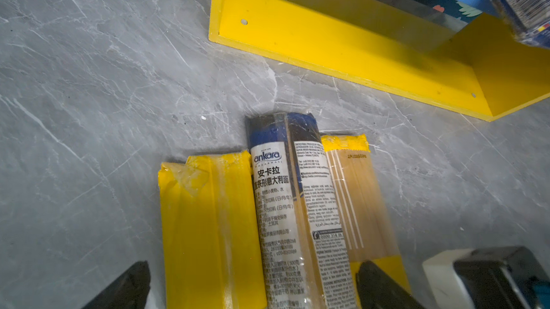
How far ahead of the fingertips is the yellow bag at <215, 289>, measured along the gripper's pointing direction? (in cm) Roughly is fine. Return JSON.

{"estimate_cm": 4}

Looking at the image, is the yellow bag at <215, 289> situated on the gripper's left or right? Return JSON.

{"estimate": "left"}

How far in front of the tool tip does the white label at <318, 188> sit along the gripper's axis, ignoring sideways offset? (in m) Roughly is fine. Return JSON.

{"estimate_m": 0.11}

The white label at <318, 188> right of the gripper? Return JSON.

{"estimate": true}

